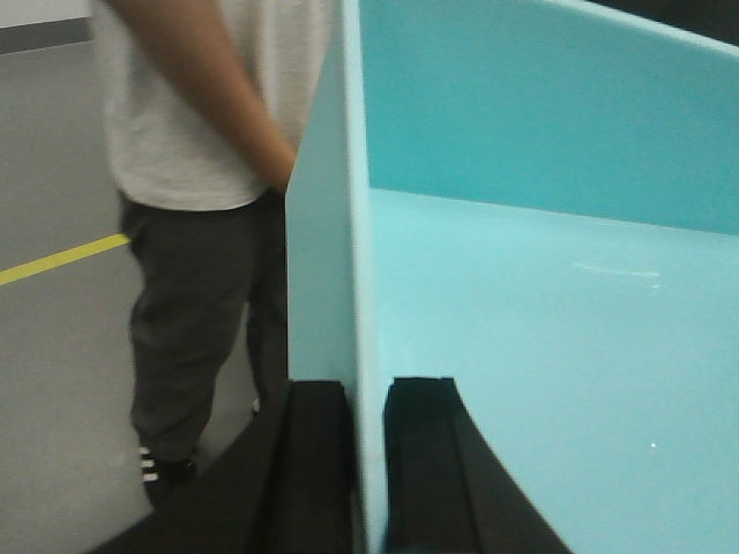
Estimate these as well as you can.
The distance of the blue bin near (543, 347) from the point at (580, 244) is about 5.9 cm.
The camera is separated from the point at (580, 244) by 27.3 cm.
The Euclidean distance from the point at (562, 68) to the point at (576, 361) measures 12.1 cm.
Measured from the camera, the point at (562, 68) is 21.4 cm away.
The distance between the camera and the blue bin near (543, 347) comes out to 24.5 cm.
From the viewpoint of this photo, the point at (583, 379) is 24.5 cm away.
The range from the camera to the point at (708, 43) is 23.4 cm.
